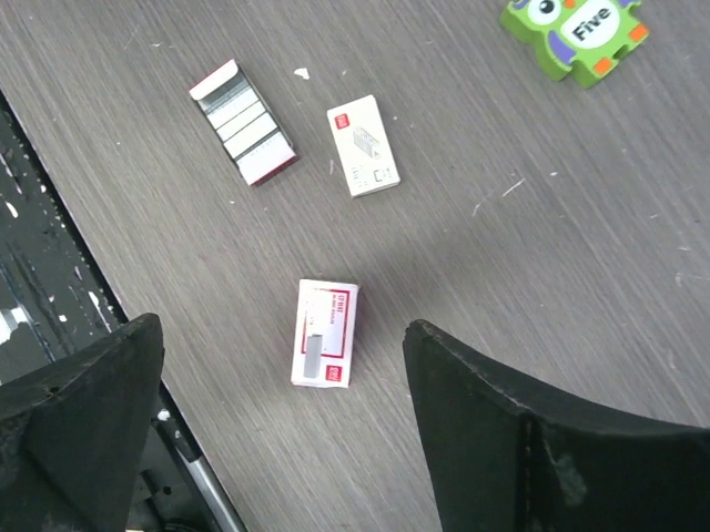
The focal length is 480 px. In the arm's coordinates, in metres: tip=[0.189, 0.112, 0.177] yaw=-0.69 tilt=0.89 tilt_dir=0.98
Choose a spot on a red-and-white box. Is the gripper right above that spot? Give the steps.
Red-and-white box: at (327, 299)
Where the gripper would land: (317, 303)
Offset right in the image ~ 0.007 m
Offset up in the image ~ 0.002 m
Image right, in the arm's axes = (cos(yaw), sin(yaw)) = (cos(-0.69), sin(-0.69)) = (0.771, -0.637)
Image up, in the arm's axes = (-sin(yaw), cos(yaw)) = (0.637, 0.771)
Move = offset right * image right + offset up * image up = 0.007 * (0.771, -0.637) + 0.002 * (0.637, 0.771) = (0.007, -0.003) m
New position = tip + move = (0.189, 0.112) + (0.007, -0.003) = (0.196, 0.109) m
Length of the move = sqrt(0.007**2 + (-0.003)**2) = 0.008 m
Lined up (within 0.02 m)? 0.008 < 0.02, so yes
